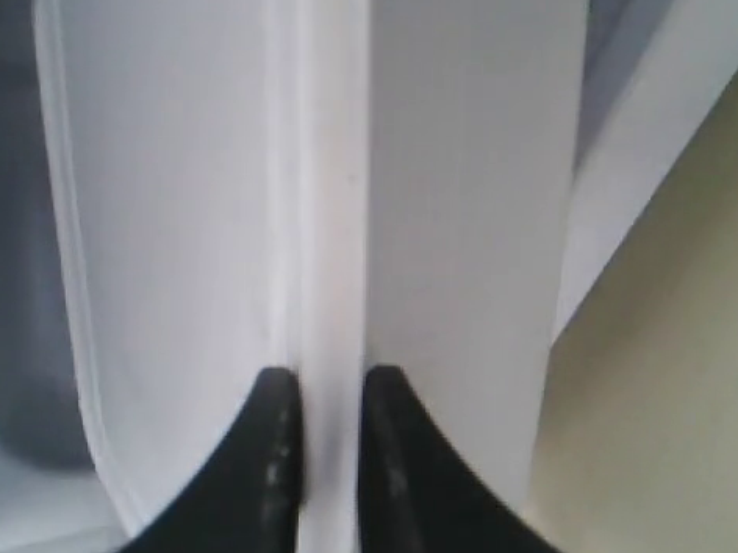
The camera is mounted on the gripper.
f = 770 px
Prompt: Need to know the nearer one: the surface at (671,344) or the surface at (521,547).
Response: The surface at (521,547)

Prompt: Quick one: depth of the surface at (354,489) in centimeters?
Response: About 12.4 cm

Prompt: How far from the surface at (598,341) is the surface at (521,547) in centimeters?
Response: About 22.6 cm

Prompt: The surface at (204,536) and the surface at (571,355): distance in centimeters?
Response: About 25.0 cm

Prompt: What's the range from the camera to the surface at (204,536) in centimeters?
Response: About 7.4 cm

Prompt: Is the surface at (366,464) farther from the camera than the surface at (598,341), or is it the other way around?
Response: The surface at (598,341)

